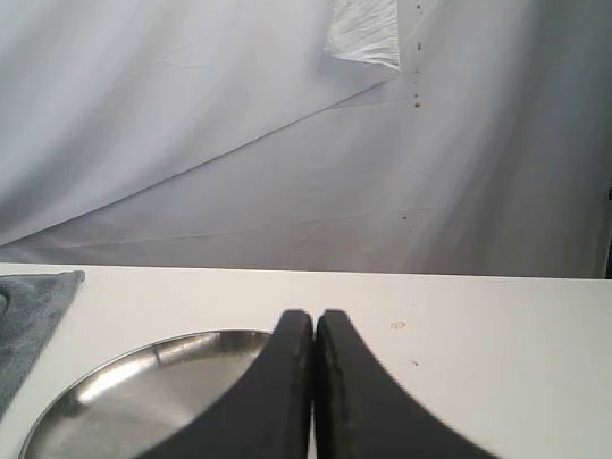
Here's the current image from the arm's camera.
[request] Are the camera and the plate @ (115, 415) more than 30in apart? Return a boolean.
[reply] False
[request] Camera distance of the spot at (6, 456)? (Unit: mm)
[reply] 422mm.
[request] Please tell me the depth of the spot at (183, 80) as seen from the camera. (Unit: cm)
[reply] 115.6cm.
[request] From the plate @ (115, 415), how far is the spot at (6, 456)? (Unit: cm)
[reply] 7.9cm.
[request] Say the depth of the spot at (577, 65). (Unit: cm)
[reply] 115.9cm.
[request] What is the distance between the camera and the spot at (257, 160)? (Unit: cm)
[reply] 122.3cm.
